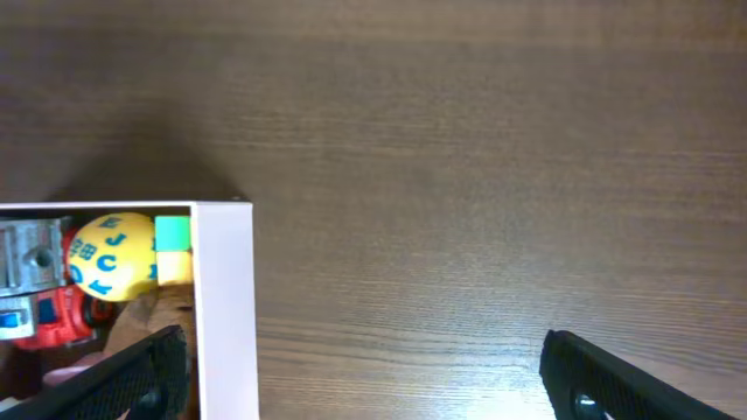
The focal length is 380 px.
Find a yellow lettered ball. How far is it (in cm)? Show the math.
Location: (110, 252)
Edges: (109, 214), (114, 299)
Size in pixels = sqrt((114 - 109)^2 + (299 - 214)^2) = 85 px
Physical size: about 5.9 cm
Distance = focal length * physical size / size in pixels = 380 * 5.9 / 85 = 26.4 cm
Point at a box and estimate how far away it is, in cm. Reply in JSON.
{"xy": [222, 217], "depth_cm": 24.9}
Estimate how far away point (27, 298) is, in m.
0.248
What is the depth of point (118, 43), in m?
0.317
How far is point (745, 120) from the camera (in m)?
0.317
